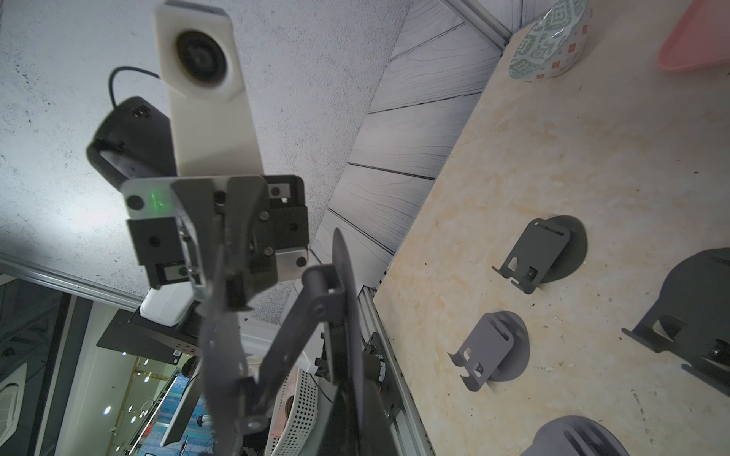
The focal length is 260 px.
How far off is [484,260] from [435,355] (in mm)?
154

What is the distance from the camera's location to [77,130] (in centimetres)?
59.6

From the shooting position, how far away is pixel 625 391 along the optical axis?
0.203 m

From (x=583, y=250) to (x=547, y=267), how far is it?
0.035 metres

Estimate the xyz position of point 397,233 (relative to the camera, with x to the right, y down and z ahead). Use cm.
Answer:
(10.1, -2.1, 68.3)

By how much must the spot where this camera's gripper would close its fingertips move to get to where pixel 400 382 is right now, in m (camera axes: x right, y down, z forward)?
(0.071, 0.178, 0.354)

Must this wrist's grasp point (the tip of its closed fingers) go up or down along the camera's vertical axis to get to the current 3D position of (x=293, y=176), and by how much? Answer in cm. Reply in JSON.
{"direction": "up", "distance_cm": 9.3}

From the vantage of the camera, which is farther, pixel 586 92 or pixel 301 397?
pixel 301 397

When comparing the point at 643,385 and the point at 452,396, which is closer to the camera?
the point at 643,385

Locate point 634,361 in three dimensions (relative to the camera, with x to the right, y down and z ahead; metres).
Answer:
(0.220, 0.088, 0.204)

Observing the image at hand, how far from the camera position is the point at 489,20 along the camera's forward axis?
0.575 meters

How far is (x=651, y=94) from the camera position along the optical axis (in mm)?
261

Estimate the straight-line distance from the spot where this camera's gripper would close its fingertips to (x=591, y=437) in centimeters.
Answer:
24.3

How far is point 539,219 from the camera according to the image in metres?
0.307

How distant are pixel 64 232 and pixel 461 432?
0.959 metres

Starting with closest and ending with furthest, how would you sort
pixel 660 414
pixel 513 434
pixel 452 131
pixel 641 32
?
1. pixel 660 414
2. pixel 513 434
3. pixel 641 32
4. pixel 452 131

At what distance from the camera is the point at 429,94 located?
0.655m

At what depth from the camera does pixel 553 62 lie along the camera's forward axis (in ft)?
1.184

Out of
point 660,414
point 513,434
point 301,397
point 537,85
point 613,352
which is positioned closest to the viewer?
point 660,414

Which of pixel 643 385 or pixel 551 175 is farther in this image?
pixel 551 175

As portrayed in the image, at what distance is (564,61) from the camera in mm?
356

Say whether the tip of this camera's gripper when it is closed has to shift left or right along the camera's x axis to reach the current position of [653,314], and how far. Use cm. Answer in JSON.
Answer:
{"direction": "right", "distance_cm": 22.2}

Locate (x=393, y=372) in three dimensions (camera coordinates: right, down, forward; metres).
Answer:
(0.061, 0.223, 0.469)

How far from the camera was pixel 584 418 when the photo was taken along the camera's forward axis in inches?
8.59

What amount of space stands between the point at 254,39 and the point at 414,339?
30.56 inches

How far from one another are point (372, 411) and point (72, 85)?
0.899 metres

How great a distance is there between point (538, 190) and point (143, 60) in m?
0.847
